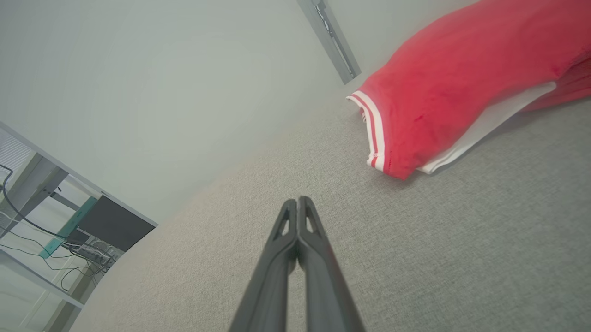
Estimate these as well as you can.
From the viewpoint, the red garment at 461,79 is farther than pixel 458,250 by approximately 41 mm.
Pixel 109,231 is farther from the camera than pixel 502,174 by 962 mm.
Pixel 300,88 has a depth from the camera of 720 mm.
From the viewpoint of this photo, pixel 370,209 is 204 mm away.
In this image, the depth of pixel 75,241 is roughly 1020 mm.
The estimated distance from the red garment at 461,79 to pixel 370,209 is 134 mm.
